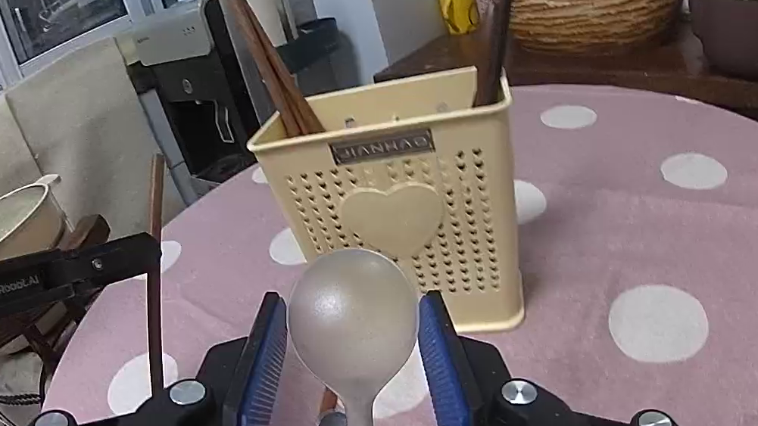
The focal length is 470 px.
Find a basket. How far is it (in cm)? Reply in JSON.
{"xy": [408, 174], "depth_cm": 23.7}
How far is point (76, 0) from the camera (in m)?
0.934
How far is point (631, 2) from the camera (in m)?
0.577
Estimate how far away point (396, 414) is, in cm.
24.9
